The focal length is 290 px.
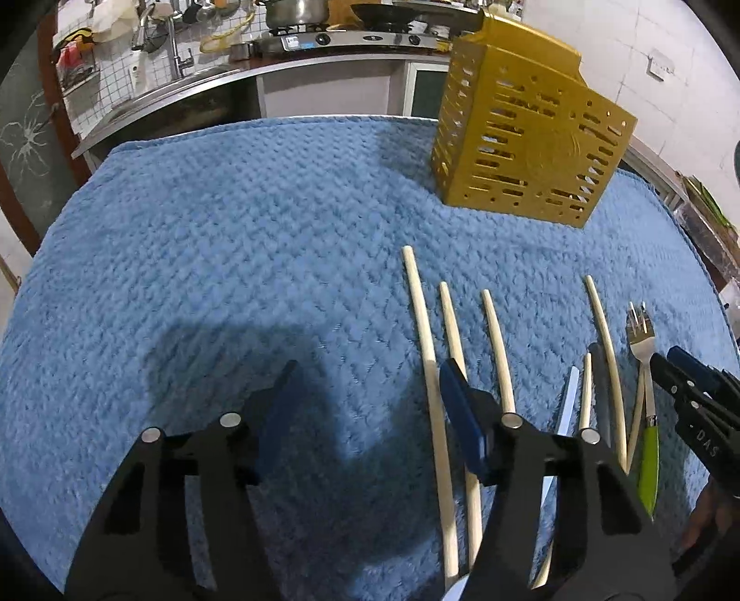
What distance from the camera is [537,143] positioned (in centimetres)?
15.8

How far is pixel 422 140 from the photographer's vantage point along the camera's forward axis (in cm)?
28.0

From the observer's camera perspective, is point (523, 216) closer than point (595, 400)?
No

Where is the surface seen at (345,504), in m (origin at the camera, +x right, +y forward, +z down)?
(-0.010, 0.096, 0.088)

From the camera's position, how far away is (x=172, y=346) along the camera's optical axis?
0.130 m

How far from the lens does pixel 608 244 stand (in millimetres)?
211

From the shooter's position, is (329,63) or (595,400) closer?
(595,400)

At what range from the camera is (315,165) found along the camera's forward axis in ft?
0.769

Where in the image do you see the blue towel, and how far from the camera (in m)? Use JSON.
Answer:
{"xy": [231, 241], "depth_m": 0.177}

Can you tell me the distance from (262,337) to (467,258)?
0.440 feet

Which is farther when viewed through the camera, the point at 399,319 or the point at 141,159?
the point at 141,159

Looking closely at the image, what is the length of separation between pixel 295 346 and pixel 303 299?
0.093 ft

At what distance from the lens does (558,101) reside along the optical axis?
12.8cm

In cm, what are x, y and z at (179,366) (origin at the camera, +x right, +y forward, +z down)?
(-10.1, 12.4, 3.8)

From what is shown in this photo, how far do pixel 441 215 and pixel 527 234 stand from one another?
73 millimetres

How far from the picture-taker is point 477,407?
8.3 centimetres

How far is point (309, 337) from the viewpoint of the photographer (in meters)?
0.141

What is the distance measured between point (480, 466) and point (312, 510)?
0.075m
